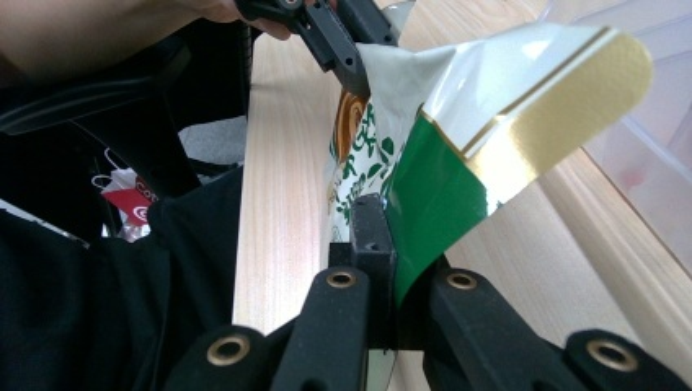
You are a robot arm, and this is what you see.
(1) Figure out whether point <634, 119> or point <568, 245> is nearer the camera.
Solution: point <634, 119>
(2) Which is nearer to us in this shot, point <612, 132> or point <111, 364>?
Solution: point <612, 132>
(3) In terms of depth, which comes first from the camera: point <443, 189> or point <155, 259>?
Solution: point <443, 189>
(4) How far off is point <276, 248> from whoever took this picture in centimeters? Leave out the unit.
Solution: 22.7
